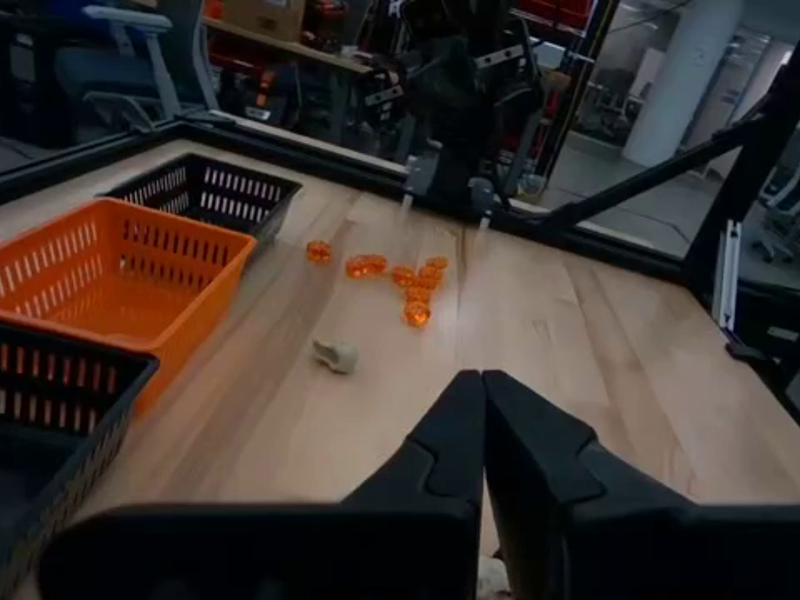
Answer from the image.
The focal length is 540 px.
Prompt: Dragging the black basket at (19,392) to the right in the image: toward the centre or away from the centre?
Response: toward the centre

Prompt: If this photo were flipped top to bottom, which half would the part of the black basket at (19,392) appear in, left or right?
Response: left

